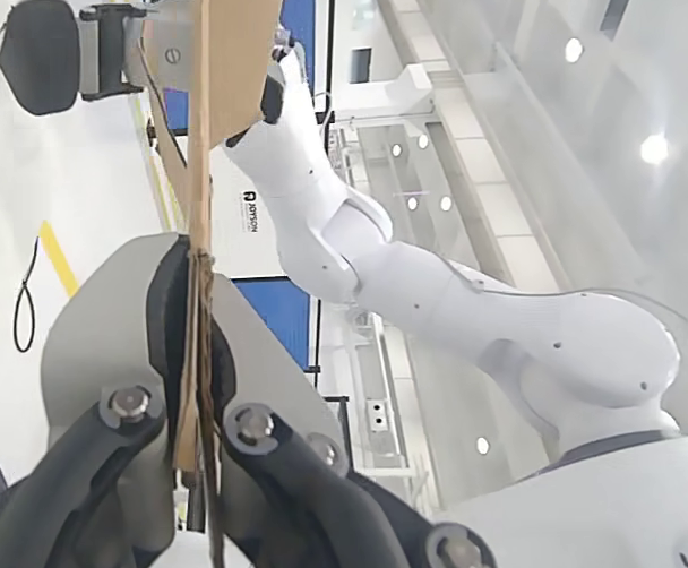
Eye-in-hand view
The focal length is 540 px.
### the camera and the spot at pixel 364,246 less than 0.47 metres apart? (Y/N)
N

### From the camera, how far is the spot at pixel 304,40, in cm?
301.3

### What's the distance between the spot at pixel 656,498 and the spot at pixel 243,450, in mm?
407

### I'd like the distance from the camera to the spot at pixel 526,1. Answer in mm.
5710

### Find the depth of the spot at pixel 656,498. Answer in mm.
408

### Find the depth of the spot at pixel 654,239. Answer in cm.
499.3

